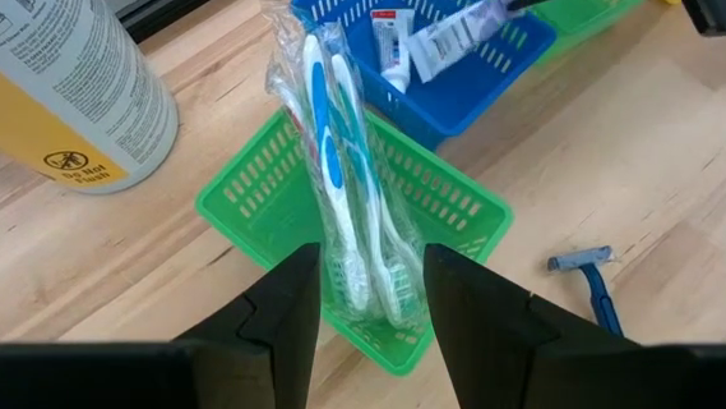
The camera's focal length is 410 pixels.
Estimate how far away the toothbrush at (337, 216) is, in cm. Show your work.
Physical size ≈ 14.9 cm
Endpoints: (303, 53), (358, 312)
Size in the image = √((358 - 303)² + (312 - 53)²) = 265 px
Distance = focal length · physical size / size in the image = 410 · 14.9 / 265 = 23.1 cm
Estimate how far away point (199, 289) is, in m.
0.280
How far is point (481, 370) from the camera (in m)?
0.074
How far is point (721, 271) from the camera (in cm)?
27.1
